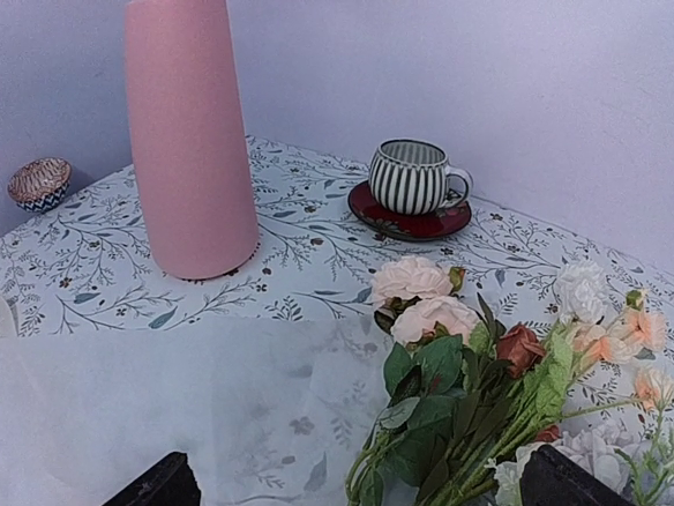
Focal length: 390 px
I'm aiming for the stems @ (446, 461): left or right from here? Right.
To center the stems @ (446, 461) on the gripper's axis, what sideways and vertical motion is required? Right by 5.7 cm, down by 11.7 cm.
